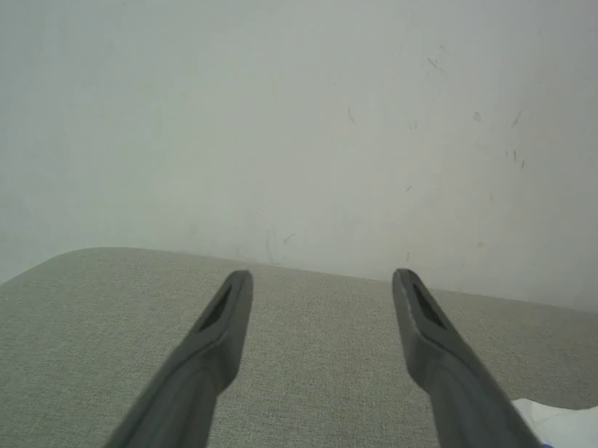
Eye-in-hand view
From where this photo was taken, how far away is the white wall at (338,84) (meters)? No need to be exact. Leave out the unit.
0.56
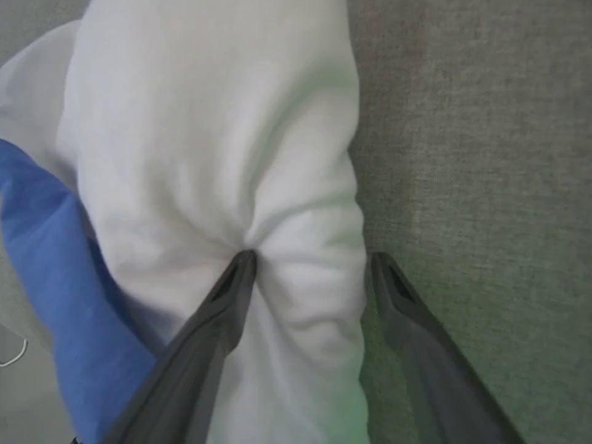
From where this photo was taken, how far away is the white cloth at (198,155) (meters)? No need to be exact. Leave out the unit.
0.09
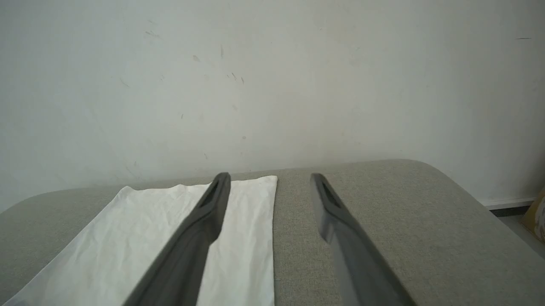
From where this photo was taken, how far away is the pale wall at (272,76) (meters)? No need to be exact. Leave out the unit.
0.49
